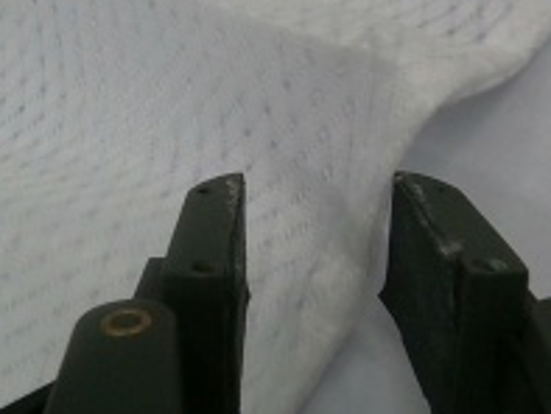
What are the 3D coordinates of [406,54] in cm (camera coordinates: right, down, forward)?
(2.6, -3.0, 12.0)

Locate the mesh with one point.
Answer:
(43, 82)

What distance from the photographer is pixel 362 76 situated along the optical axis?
4.58 inches

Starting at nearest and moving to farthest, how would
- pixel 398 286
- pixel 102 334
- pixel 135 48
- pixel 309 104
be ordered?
1. pixel 102 334
2. pixel 398 286
3. pixel 309 104
4. pixel 135 48

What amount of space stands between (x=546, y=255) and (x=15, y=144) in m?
0.124

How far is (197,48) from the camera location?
5.49 inches

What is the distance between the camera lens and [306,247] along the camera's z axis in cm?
10.4

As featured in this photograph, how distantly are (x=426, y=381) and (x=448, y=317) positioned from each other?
0.013 m

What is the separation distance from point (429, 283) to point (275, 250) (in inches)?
1.28

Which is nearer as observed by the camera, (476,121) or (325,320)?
(325,320)

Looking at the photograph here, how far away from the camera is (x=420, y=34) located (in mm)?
133

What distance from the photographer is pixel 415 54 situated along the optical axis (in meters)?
0.121

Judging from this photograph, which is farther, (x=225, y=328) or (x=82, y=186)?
(x=82, y=186)

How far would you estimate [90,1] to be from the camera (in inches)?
6.34

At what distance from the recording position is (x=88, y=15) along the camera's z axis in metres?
0.159

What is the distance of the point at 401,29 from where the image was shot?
0.132 meters

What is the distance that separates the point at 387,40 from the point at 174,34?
51 mm

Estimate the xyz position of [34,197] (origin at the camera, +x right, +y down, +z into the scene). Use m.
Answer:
(-0.052, -0.002, 0.133)
